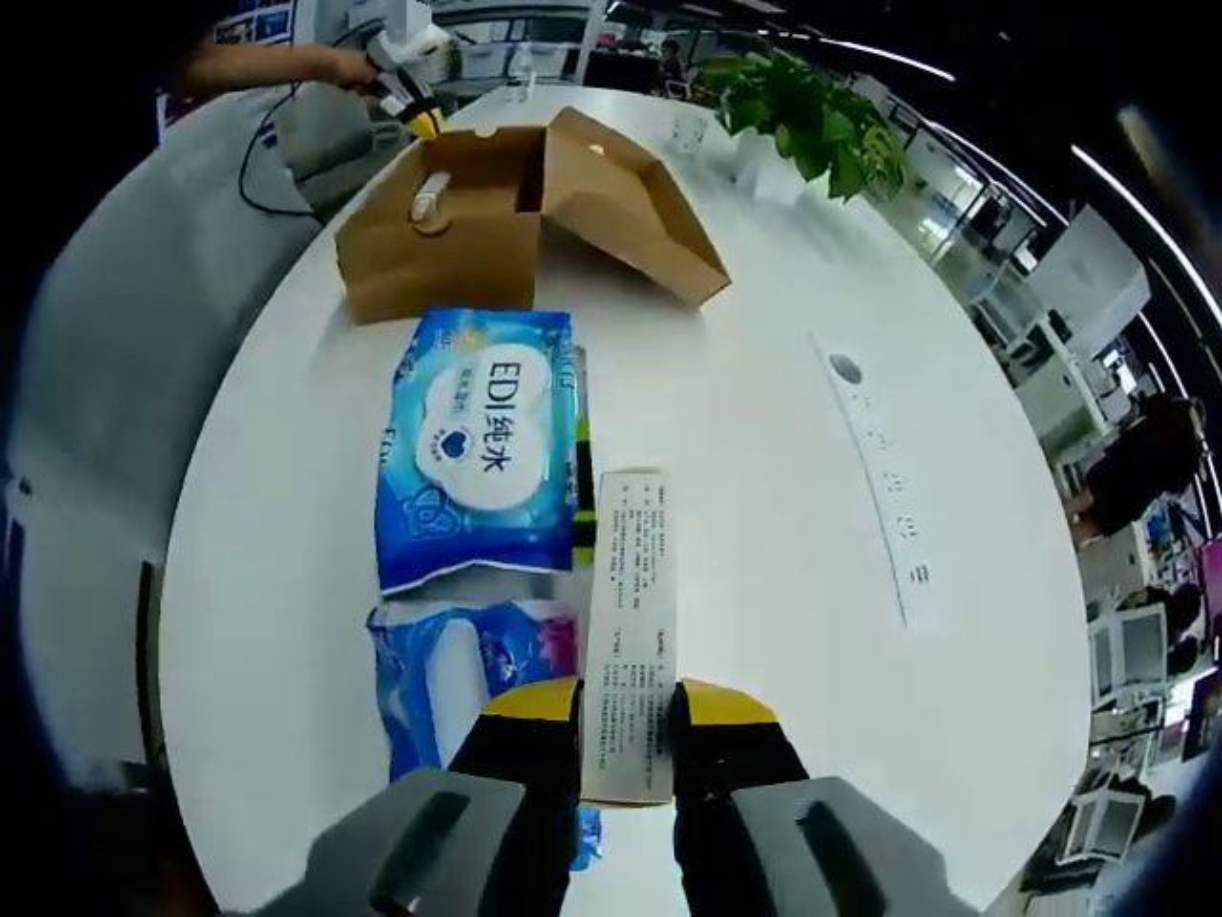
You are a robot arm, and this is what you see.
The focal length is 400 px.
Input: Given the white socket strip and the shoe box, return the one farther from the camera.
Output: The white socket strip.
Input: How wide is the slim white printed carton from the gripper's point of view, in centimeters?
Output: Around 2.6 centimeters.
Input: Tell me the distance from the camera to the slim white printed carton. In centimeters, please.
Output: Around 11.6 centimeters.
